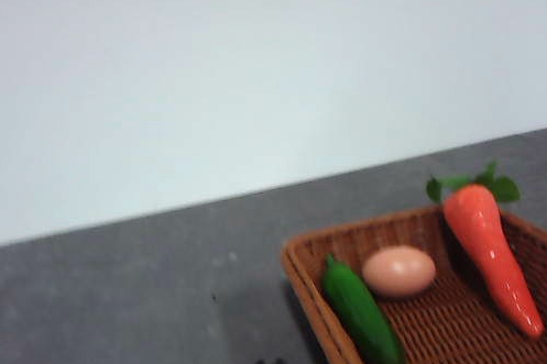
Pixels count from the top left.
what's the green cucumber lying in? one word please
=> basket
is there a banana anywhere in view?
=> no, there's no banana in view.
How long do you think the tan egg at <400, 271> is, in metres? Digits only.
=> 0.061
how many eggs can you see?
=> just one
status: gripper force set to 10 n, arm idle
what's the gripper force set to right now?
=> 10 n
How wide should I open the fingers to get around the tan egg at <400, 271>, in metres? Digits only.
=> 0.043
